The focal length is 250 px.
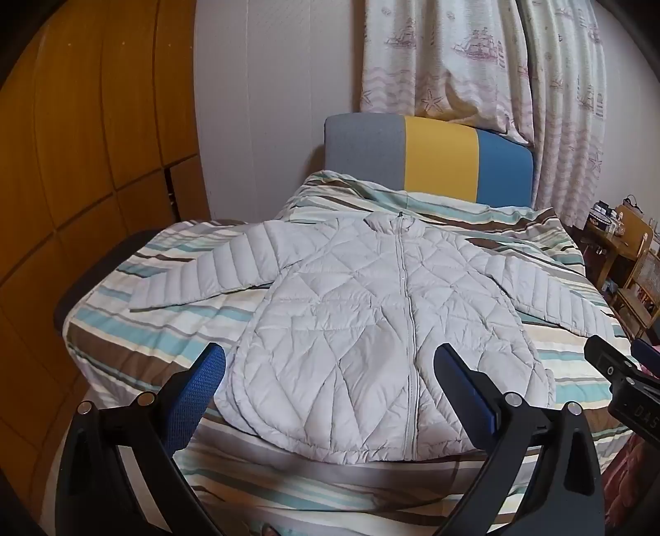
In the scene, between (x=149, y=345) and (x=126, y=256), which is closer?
(x=149, y=345)

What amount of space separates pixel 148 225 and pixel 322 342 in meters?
1.344

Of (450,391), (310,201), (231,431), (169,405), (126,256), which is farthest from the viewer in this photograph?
(310,201)

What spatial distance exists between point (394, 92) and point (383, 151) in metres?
0.403

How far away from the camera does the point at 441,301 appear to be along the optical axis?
1.442 feet

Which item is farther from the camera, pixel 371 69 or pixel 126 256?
pixel 371 69

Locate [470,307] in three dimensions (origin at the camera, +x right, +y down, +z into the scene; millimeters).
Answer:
(264, 60, 430)

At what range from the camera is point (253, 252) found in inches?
21.81

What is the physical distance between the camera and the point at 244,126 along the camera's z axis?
1.379 metres

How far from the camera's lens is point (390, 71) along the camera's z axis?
1.000 meters

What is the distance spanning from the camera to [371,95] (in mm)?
1095

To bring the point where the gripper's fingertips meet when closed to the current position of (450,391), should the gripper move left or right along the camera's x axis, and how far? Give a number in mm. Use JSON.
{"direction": "right", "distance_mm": 50}

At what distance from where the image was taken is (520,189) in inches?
40.84

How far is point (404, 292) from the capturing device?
0.456 meters

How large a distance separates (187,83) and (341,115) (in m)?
1.106

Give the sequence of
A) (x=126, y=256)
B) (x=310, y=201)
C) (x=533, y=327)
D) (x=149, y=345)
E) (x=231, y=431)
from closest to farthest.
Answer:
1. (x=231, y=431)
2. (x=149, y=345)
3. (x=533, y=327)
4. (x=126, y=256)
5. (x=310, y=201)

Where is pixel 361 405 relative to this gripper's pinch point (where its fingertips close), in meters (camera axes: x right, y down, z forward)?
(0.037, 0.119, 0.143)

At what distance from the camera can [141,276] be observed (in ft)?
1.815

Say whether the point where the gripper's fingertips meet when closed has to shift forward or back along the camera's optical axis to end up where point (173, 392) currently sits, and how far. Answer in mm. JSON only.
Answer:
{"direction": "back", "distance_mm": 60}

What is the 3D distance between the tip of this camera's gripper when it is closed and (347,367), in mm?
214

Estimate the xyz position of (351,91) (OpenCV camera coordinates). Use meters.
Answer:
(0.115, -1.037, 1.164)

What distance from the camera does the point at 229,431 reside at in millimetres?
268

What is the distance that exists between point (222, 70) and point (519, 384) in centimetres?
196.4

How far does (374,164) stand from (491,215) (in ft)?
2.046

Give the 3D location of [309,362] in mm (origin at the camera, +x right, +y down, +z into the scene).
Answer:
(-29, 116, 329)

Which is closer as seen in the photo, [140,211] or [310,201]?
[310,201]

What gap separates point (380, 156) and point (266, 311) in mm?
984
